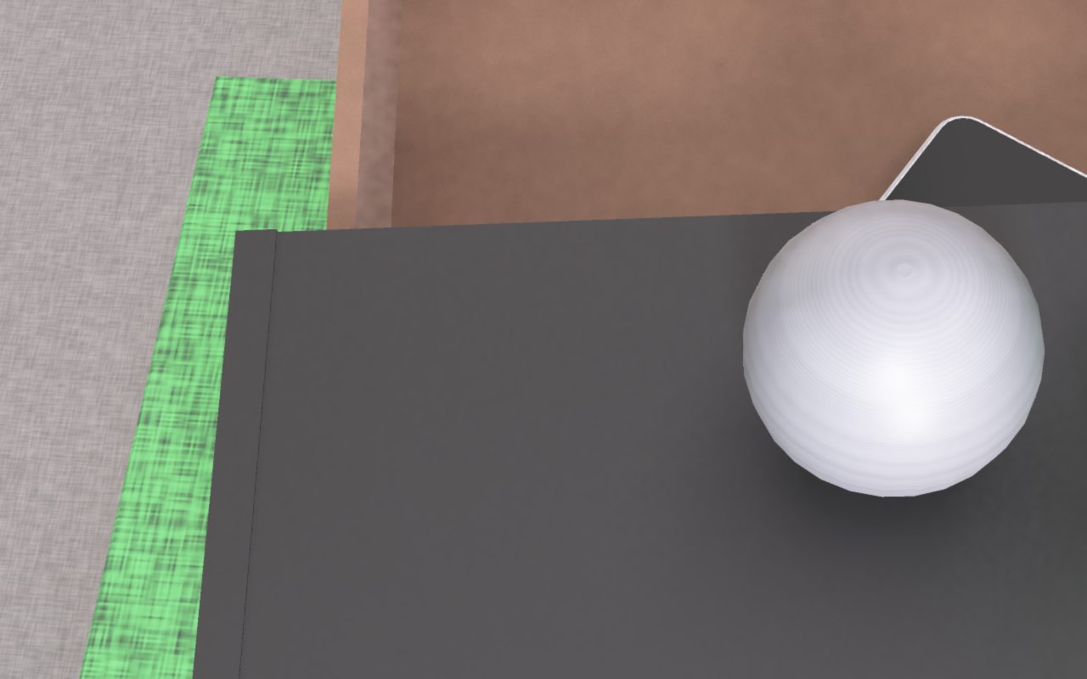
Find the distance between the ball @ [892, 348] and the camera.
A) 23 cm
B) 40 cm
B
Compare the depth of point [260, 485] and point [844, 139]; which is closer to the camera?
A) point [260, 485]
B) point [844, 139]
A
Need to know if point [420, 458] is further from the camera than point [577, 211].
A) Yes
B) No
B
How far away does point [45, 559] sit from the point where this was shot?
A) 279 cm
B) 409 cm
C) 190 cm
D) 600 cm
C
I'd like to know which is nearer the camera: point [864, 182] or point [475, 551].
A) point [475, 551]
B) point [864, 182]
A
